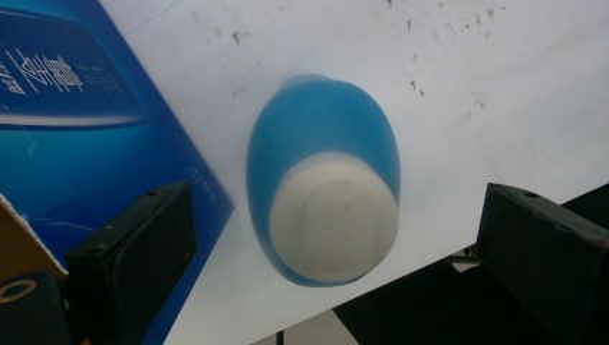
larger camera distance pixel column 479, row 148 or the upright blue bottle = pixel column 479, row 148
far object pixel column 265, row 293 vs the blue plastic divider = not in view
